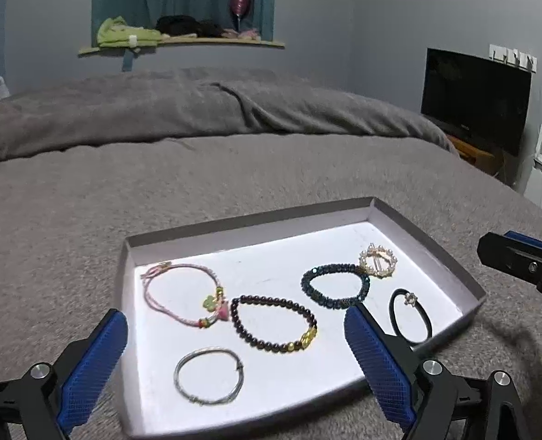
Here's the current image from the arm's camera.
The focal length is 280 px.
Does the photo show a shallow white tray? Answer yes or no.
=> yes
